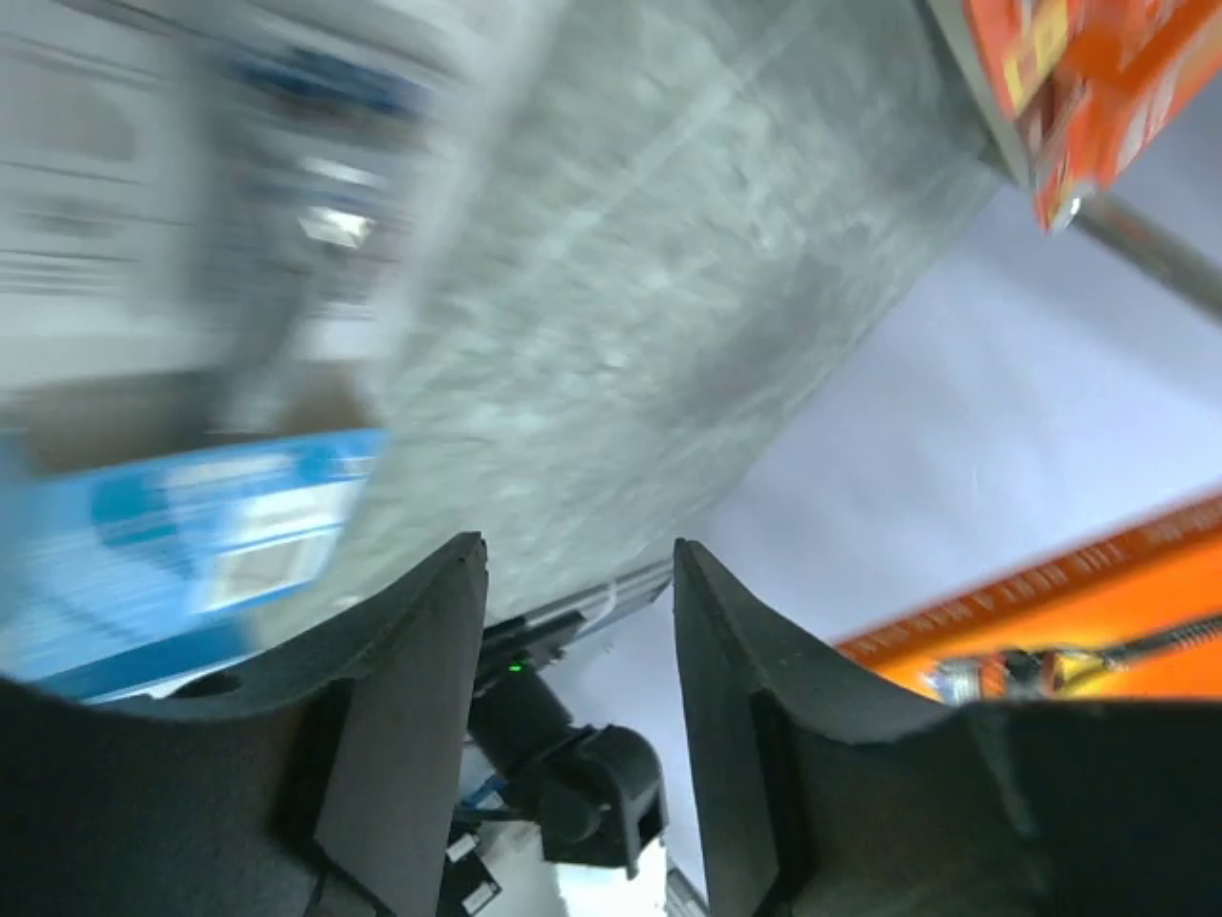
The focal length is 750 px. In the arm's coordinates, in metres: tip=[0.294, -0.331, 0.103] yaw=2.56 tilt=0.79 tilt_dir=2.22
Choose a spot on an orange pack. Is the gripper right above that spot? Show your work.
Orange pack: pixel (1117, 616)
Spot straight below the gripper: (326, 289)
Gap right in the image ≈ 0.153 m
Gap up in the image ≈ -0.126 m
Image right, in the arm's axes = (cos(yaw), sin(yaw)) = (cos(2.56), sin(2.56)) = (-0.836, 0.549)
Image up, in the arm's axes = (-sin(yaw), cos(yaw)) = (-0.549, -0.836)
Move = gap right × image right + gap up × image up = 0.153 × (-0.836, 0.549) + (-0.126) × (-0.549, -0.836) = (-0.059, 0.189) m
New position = tip + move = (0.294, -0.331) + (-0.059, 0.189) = (0.235, -0.142) m
Distance to move = √((-0.059)² + 0.189²) = 0.198 m
Lined up (within 0.02 m)? 0.198 ≥ 0.02, so no
